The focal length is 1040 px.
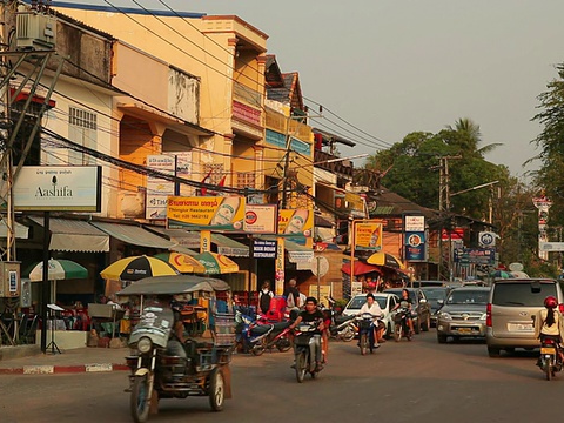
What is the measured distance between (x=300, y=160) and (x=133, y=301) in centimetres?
3889

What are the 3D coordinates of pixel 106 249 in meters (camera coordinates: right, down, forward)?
(-5.38, 1.17, 31.84)

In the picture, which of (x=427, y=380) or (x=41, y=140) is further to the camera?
(x=41, y=140)

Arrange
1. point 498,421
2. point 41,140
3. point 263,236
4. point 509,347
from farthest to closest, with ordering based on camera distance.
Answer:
point 263,236 > point 41,140 > point 509,347 > point 498,421

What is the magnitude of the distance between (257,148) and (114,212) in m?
14.4

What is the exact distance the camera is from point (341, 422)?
44.2ft

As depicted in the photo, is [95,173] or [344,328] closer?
[95,173]

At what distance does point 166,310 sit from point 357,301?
21.8 metres

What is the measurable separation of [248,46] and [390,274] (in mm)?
21075

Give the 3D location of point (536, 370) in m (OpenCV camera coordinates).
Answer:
(5.32, 3.33, 22.04)

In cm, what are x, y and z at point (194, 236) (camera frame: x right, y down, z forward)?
(-336, 97, 3994)

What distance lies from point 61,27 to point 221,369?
20.4m

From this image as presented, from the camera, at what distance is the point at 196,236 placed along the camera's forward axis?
39912 mm

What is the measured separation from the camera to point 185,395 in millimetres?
14167

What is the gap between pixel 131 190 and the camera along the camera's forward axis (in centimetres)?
3749

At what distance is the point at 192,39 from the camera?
46079 millimetres

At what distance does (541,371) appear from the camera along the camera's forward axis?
21.7m

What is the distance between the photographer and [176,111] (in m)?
40.7

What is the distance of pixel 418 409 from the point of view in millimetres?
14957

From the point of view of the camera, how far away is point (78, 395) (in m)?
16.8

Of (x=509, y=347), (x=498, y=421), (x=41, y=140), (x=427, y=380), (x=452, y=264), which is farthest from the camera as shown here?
(x=452, y=264)

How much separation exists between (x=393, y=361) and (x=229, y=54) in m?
23.9

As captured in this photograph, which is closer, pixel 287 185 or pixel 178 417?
pixel 178 417
